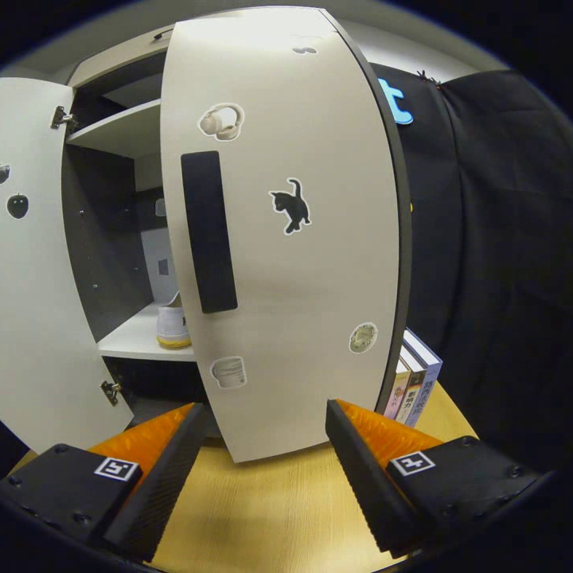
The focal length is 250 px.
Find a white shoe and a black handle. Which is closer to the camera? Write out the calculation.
White shoe: at (171, 325), depth ≈ 37.3 cm
Black handle: at (199, 164), depth ≈ 20.6 cm
Compare the depths: 20.6 < 37.3
Closer: black handle
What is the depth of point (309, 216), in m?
0.247
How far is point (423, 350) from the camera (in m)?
0.413
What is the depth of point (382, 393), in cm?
34.7
